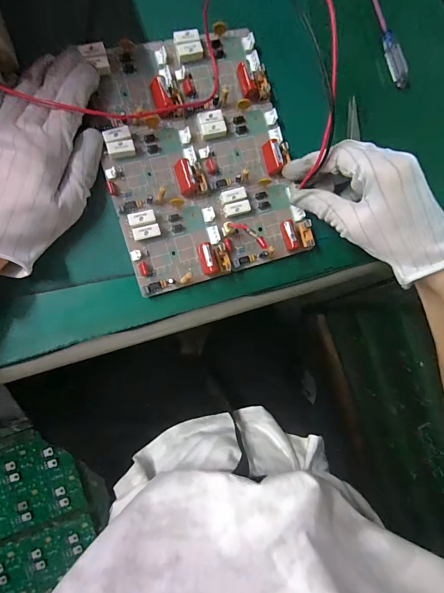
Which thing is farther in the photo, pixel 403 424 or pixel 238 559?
pixel 403 424

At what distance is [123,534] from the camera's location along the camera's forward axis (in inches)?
11.49

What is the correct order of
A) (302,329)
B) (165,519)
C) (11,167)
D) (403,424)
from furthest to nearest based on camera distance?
1. (302,329)
2. (403,424)
3. (165,519)
4. (11,167)

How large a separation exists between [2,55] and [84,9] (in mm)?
83

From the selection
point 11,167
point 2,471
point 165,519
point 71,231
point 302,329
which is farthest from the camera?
point 302,329

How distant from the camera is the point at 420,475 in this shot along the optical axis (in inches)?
30.77

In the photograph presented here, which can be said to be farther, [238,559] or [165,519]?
[165,519]

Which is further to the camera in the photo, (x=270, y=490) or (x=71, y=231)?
(x=270, y=490)

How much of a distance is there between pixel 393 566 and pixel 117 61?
47.1 centimetres

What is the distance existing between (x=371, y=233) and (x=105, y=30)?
29.7 centimetres

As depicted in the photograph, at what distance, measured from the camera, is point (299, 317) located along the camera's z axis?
101.6 cm

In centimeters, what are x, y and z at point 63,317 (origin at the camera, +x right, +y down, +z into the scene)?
(-13.5, 1.8, 27.2)

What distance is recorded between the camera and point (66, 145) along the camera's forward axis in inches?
9.72

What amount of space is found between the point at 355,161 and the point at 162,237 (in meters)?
0.167

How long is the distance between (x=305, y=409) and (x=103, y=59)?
1004 mm

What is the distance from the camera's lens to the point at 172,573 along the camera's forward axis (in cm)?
26.9

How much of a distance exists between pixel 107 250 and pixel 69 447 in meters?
0.588

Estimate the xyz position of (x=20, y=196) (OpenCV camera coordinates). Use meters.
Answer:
(-0.145, -0.072, 0.230)

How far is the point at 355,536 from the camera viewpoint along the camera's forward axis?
0.943 ft

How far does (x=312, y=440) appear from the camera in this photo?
0.417 metres

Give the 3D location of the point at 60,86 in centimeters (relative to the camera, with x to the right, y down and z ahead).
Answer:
(-12.8, -16.7, 25.4)

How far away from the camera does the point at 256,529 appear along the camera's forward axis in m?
0.288

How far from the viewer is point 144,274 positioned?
0.275 meters
